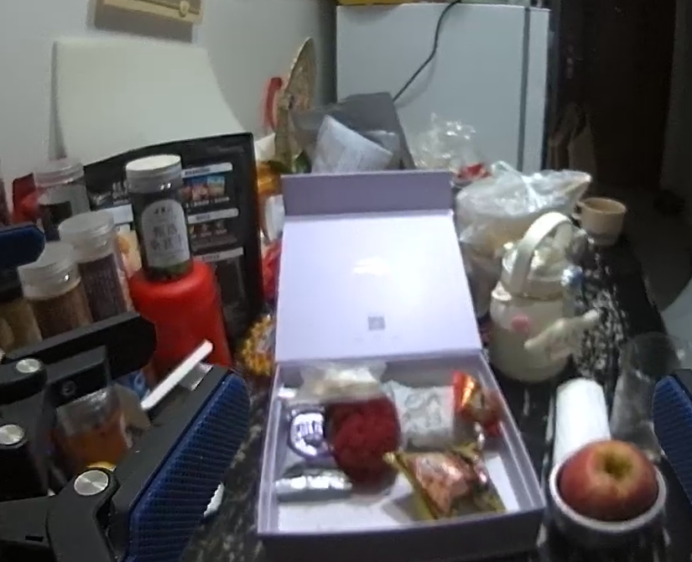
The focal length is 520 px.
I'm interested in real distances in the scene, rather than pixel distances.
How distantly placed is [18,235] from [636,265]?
905mm

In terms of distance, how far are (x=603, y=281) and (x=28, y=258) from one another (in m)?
0.805

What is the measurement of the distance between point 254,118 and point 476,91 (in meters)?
0.508

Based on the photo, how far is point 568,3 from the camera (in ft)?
10.347

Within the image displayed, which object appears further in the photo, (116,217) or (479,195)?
(479,195)

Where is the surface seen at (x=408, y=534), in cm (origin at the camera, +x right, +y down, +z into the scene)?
(3.8, 19.2, 35.5)

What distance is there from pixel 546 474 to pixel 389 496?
5.94 inches

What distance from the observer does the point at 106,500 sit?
0.255ft

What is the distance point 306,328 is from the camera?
0.574 metres

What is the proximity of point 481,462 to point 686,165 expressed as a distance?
11.781ft

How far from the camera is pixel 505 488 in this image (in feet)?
1.431

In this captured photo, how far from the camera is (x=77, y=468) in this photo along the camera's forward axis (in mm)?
435

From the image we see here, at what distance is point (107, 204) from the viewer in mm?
574

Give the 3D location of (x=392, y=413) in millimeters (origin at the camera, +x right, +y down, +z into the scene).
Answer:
(41, 126, 481)

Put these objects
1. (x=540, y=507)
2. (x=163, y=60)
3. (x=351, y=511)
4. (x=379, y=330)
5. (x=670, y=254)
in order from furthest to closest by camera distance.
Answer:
(x=670, y=254) → (x=163, y=60) → (x=379, y=330) → (x=351, y=511) → (x=540, y=507)

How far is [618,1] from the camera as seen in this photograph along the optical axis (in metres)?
2.990

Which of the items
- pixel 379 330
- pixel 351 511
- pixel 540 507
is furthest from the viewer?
pixel 379 330

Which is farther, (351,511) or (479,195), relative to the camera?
(479,195)

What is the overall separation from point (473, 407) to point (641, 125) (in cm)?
376.4

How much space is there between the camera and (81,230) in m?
0.432

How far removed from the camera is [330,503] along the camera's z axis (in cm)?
44.3

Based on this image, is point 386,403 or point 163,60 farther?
point 163,60

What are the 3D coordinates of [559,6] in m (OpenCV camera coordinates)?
(1.521, -2.029, 3.186)
